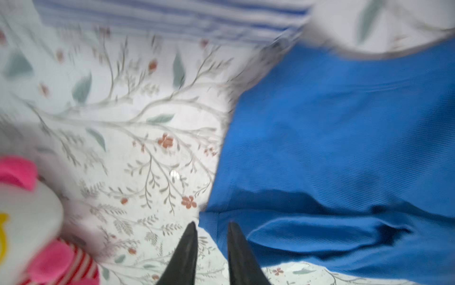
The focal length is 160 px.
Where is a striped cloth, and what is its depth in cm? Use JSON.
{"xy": [256, 22], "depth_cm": 10.4}
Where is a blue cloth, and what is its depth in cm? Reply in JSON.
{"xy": [334, 186], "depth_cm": 17.1}
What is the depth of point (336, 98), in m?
0.146
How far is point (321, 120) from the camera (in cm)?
15.3
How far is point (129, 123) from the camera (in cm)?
16.3
